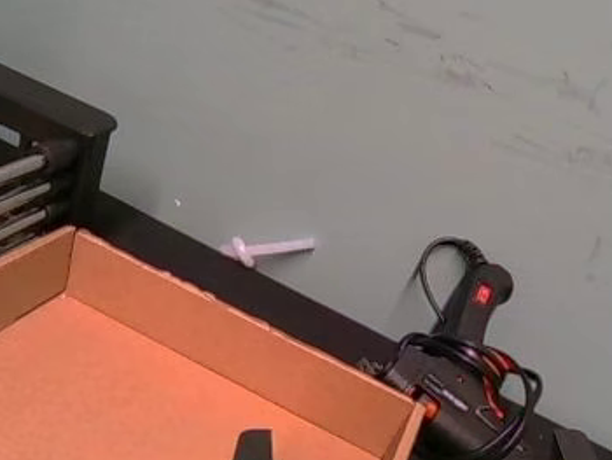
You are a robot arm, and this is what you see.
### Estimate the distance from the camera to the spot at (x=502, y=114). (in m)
0.365 meters.

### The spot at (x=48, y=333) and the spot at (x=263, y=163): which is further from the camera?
The spot at (x=263, y=163).

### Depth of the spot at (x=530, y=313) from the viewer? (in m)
0.394 meters.

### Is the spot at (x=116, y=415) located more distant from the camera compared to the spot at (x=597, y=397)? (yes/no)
No.

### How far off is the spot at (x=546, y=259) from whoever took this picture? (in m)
0.380 meters.

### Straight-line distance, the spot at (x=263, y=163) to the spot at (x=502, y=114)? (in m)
0.153 meters.

